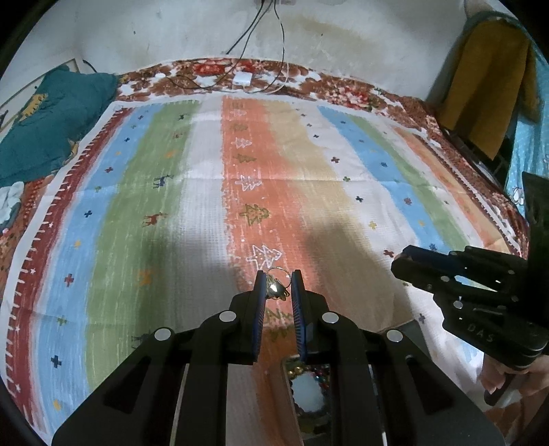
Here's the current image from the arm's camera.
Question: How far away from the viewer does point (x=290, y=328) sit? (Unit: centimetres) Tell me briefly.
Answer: Point (x=290, y=328) sits about 20.6 cm away.

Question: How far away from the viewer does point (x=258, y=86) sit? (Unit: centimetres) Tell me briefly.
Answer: Point (x=258, y=86) sits about 66.5 cm away.

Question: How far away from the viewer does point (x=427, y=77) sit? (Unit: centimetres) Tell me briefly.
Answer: Point (x=427, y=77) sits about 83.1 cm away.

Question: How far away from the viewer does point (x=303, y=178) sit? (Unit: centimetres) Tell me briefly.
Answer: Point (x=303, y=178) sits about 36.8 cm away.

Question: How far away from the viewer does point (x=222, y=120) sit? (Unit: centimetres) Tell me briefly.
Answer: Point (x=222, y=120) sits about 45.8 cm away.

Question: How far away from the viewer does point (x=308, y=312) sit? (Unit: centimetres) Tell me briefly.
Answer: Point (x=308, y=312) sits about 8.2 cm away.

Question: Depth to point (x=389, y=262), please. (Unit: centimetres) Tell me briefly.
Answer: Around 28.3 cm.

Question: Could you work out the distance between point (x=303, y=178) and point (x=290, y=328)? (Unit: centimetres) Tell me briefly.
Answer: It comes to 25.5 cm.

